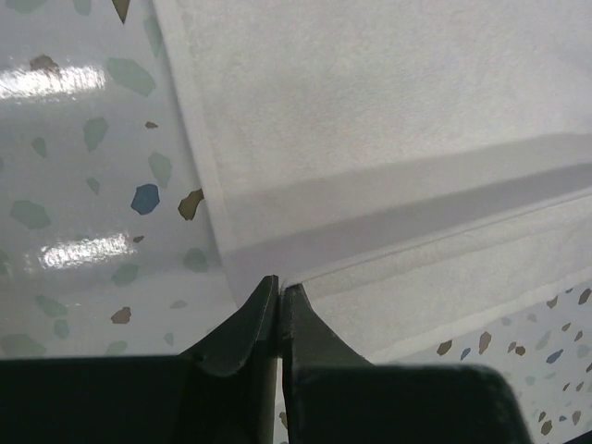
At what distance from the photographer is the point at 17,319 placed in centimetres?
17.0

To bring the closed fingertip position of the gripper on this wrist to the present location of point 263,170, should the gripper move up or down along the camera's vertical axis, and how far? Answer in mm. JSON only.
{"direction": "up", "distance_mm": 52}

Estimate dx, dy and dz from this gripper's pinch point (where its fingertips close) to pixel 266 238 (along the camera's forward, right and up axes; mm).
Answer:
(51, -11, 17)

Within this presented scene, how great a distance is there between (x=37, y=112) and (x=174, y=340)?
0.129 meters

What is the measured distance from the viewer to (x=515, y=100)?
0.735ft

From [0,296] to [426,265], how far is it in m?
0.237

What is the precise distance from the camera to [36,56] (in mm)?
144

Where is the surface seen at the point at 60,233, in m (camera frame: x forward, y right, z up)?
(0.165, -0.112, -0.004)

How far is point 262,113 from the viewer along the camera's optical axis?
0.178 meters

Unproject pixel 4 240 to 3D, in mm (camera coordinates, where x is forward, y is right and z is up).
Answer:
(159, -133, -7)

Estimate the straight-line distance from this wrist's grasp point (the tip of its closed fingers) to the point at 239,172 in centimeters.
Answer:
6.6

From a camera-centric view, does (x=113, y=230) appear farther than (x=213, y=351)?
Yes

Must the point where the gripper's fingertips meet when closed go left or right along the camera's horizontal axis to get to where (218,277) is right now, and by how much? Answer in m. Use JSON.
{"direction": "left", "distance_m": 0.037}

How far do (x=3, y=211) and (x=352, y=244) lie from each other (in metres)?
0.174

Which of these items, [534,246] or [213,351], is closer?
[213,351]

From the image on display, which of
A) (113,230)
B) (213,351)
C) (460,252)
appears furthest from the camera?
(460,252)

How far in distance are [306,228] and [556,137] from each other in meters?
0.186

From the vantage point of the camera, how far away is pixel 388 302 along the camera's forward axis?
24.2 centimetres

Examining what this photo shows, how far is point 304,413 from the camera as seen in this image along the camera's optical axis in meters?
0.031

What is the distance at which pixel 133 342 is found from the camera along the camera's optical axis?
0.192 meters

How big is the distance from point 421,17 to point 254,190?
0.416 ft

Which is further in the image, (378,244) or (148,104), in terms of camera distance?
(378,244)

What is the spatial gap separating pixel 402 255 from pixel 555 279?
0.151 metres

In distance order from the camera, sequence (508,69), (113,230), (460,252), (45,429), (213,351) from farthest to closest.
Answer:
(460,252) → (508,69) → (113,230) → (213,351) → (45,429)

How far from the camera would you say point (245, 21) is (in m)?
0.164

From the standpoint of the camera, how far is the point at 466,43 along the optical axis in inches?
7.93

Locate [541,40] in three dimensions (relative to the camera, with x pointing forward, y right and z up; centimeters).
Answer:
(21.7, 14.6, 11.3)
